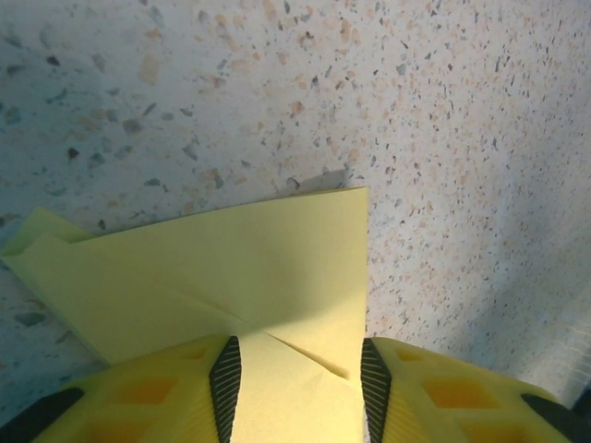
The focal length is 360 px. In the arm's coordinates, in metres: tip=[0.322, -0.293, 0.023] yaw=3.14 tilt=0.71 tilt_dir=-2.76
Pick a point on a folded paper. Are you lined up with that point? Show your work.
Folded paper: at (249, 277)
Where the gripper would land if lowered straight down: (275, 334)
Gap right in the image: about -0.007 m
Gap up in the image: about 0.019 m
Image right, in the arm's axes = (cos(yaw), sin(yaw)) = (cos(3.14), sin(3.14)) = (-1.000, 0.002)
Image up, in the arm's axes = (-sin(yaw), cos(yaw)) = (-0.002, -1.000)
Move = gap right * image right + gap up * image up = -0.007 * (-1.000, 0.002) + 0.019 * (-0.002, -1.000) = (0.007, -0.019) m
Target = tip + move = (0.322, -0.293) + (0.007, -0.019) = (0.329, -0.312) m
Distance to move = sqrt(0.007^2 + (-0.019)^2) = 0.02025 m
Lined up (within 0.02 m)? 0.02025 >= 0.02, so no
